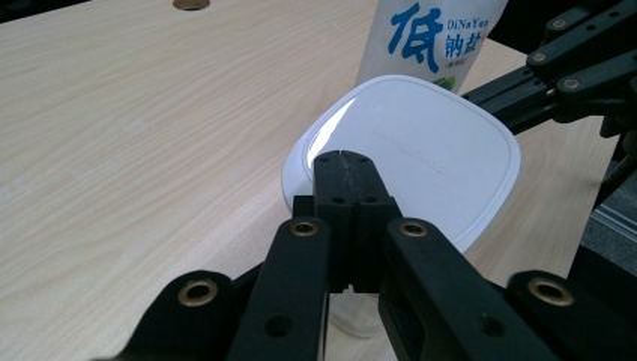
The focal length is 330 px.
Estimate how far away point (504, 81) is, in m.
0.150
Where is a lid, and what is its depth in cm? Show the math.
Location: (440, 148)
Edges: (306, 130), (513, 183)
Span in the image = sqrt((513 - 306)^2 + (183 - 130)^2) = 214 px
Real span ≈ 7.9 cm
Distance = focal length * real span / span in the image = 330 * 7.9 / 214 = 12.2 cm
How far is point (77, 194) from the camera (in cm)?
23.8
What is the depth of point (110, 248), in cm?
21.4
